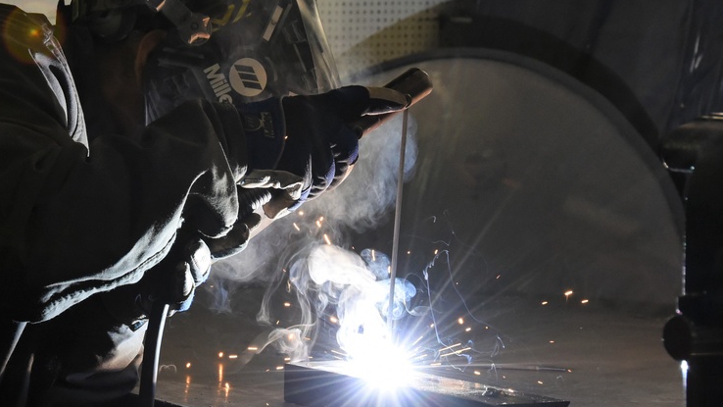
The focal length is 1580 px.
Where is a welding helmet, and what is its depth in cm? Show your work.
Pixel: (217, 38)
Edges: (72, 17), (333, 58)
Apparent size = sqrt((333 - 72)^2 + (58 - 17)^2) = 264 px
Real size: about 31.5 cm
Depth = focal length * real size / apparent size = 1580 * 31.5 / 264 = 188.5 cm
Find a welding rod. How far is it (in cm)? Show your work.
Pixel: (411, 94)
Edges: (390, 330), (413, 67)
Apparent size = sqrt((413 - 390)^2 + (330 - 67)^2) = 264 px
Real size: about 31.4 cm
Depth = focal length * real size / apparent size = 1580 * 31.4 / 264 = 187.9 cm
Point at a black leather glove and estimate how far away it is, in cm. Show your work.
Pixel: (309, 140)
Edges: (242, 183), (395, 91)
Apparent size = sqrt((395 - 242)^2 + (183 - 91)^2) = 179 px
Real size: about 18.6 cm
Depth = focal length * real size / apparent size = 1580 * 18.6 / 179 = 164.2 cm
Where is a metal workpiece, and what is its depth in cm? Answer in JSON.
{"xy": [425, 403], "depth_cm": 171.2}
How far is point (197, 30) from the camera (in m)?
1.795
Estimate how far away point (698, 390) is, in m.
1.317
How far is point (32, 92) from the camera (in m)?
1.509
